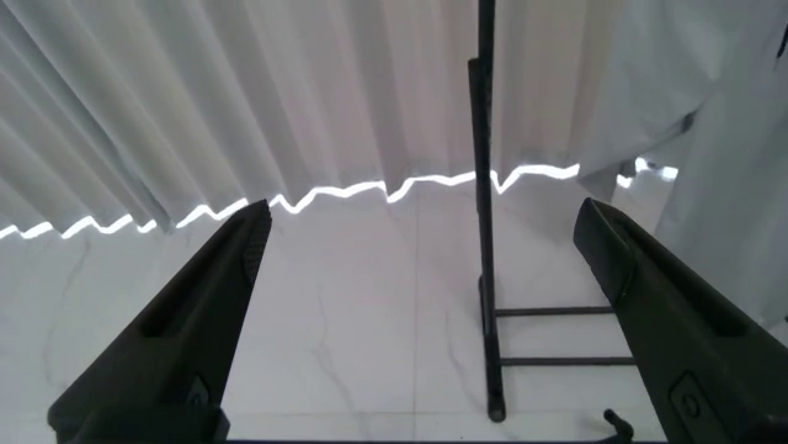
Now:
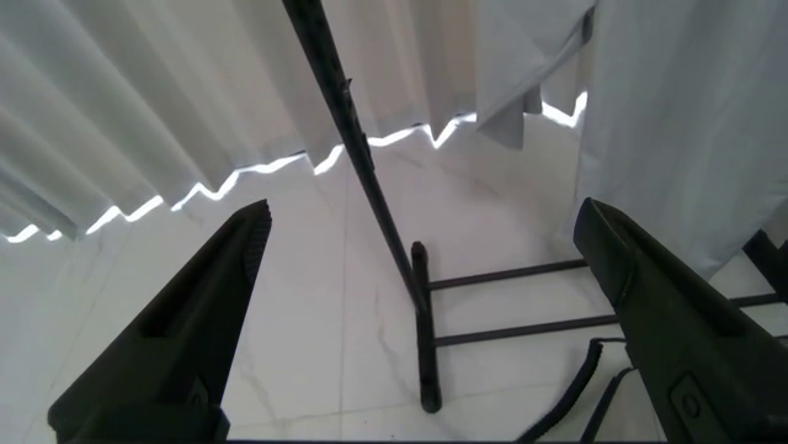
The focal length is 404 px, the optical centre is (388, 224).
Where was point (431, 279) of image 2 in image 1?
[496, 307]
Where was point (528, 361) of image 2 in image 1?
[584, 389]
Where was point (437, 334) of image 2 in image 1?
[503, 355]
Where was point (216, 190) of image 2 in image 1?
[294, 204]
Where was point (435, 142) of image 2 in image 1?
[499, 187]
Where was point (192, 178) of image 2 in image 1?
[276, 189]
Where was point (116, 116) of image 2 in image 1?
[229, 130]
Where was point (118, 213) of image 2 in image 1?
[205, 212]
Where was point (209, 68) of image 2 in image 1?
[318, 99]
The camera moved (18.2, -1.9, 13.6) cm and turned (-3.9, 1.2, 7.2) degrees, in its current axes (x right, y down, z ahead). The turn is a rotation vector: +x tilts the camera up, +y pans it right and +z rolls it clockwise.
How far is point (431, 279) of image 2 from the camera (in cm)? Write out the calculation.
Match in image 1: (496, 307)
Lens distortion: small
Without the rotation = (496, 307) rotated by (3.9, -1.2, -7.2) degrees = (494, 265)
Disparity in x = 494 − 431 = 63 px
Pixels from centre = 494 − 388 = 106 px
Depth = (focal length × move right − pixels from centre × move ahead) ÷ disparity = (404 × 18.2 − 106 × 13.6) ÷ 63 = (7352.8 − 1441.6) ÷ 63 = 5911.2 ÷ 63 = 93.8 cm
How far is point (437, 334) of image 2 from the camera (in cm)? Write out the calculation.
Match in image 1: (503, 355)
Lens distortion: small
Without the rotation = (503, 355) rotated by (3.9, -1.2, -7.2) degrees = (505, 310)
Disparity in x = 505 − 437 = 68 px
Pixels from centre = 505 − 388 = 117 px
Depth = (focal length × move right − pixels from centre × move ahead) ÷ disparity = (404 × 18.2 − 117 × 13.6) ÷ 68 = (7352.8 − 1591.2) ÷ 68 = 5761.6 ÷ 68 = 84.7 cm
